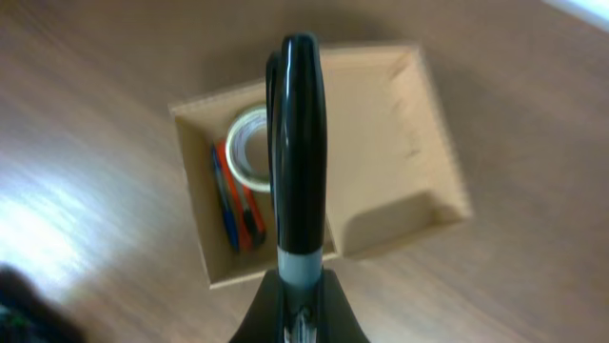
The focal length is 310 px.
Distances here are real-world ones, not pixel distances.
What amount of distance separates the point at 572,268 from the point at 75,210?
671 mm

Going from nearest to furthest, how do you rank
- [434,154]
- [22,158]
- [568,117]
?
[434,154] < [568,117] < [22,158]

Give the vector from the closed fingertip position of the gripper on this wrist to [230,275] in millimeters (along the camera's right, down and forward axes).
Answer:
(-81, 85, 256)

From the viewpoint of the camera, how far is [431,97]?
362mm

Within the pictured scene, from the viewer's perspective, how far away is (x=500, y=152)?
41.0 cm

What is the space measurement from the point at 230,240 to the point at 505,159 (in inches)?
14.93

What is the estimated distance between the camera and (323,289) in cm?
7.7

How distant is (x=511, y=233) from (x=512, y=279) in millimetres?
57

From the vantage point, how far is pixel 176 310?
16.23 inches

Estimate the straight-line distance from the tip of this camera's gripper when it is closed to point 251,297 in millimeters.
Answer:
346

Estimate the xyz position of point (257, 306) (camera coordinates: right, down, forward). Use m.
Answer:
(-0.010, 0.030, 0.069)

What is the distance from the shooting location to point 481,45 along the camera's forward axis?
0.432 metres

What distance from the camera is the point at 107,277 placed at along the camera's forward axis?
424 millimetres

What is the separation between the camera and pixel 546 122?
0.411 metres

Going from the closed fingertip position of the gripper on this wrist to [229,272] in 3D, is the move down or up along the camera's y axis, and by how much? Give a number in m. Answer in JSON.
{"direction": "down", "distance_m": 0.087}

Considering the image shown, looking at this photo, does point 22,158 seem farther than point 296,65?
Yes

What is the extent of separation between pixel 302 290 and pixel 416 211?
35.7 cm

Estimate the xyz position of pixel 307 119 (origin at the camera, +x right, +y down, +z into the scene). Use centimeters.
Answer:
(0.1, -1.1, 7.0)

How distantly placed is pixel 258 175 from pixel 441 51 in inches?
12.21

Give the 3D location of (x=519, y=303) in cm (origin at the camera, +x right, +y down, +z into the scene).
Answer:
(27.2, 16.6, 38.3)

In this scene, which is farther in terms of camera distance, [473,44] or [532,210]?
[473,44]

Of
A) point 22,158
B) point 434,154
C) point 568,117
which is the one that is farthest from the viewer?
point 22,158

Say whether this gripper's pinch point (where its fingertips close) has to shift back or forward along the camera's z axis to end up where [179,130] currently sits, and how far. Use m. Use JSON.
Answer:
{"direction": "forward", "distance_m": 0.255}

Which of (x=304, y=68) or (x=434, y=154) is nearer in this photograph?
(x=304, y=68)

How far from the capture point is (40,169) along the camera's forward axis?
17.81 inches

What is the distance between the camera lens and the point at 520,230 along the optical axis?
0.395 metres

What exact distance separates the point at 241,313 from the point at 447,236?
288mm
